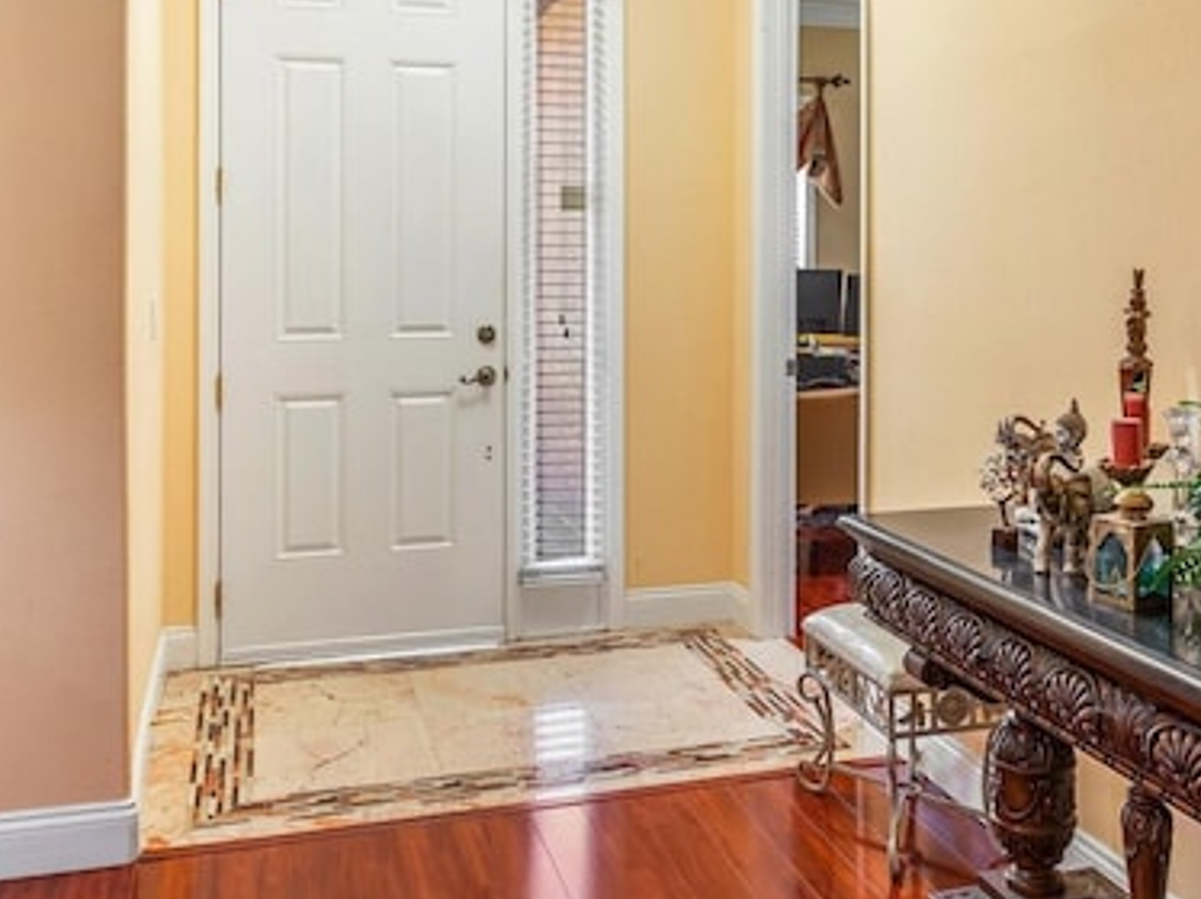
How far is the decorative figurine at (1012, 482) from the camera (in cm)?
222.9
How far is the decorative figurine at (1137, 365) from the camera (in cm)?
235.7
